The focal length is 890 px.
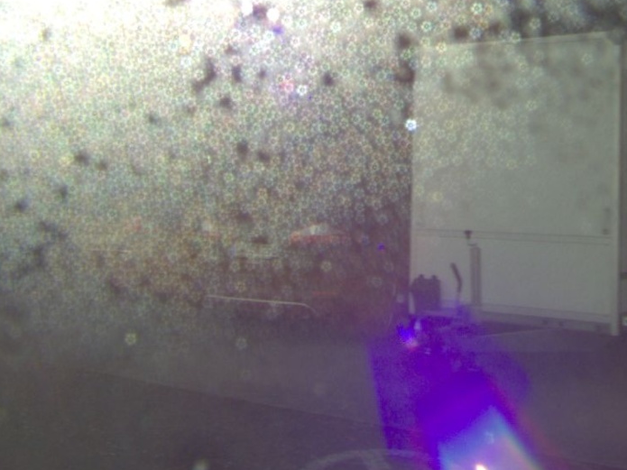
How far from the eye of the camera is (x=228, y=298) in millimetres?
7910

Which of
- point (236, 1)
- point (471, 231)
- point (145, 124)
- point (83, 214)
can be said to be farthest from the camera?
point (145, 124)

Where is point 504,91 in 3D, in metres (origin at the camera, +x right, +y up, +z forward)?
(1.35, 0.97, 6.16)

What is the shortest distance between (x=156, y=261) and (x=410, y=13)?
8669 mm

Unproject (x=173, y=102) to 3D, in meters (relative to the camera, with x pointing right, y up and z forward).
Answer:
(-4.13, 3.77, 25.96)

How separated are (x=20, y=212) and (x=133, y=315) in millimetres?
3445

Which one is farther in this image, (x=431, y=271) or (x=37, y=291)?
(x=37, y=291)

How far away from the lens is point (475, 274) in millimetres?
6268

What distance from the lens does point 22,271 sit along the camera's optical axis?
13940 millimetres

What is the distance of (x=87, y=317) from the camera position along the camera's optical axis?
942cm

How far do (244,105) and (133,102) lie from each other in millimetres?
4327

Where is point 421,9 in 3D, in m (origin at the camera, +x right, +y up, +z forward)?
(2.04, 4.09, 16.40)

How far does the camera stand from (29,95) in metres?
29.5

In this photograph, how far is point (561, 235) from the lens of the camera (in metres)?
5.95

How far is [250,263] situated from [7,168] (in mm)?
5598

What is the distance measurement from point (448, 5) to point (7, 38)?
11.1 meters

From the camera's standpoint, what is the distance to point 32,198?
12.3 m

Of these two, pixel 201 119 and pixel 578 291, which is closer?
pixel 578 291

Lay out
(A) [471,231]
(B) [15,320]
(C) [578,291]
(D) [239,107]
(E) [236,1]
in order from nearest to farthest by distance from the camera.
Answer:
(C) [578,291] → (A) [471,231] → (B) [15,320] → (E) [236,1] → (D) [239,107]

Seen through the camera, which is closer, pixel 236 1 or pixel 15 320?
pixel 15 320

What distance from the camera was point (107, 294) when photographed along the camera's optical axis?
11352 mm

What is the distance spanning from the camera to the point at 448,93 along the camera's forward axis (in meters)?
6.43

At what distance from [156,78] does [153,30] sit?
596 cm
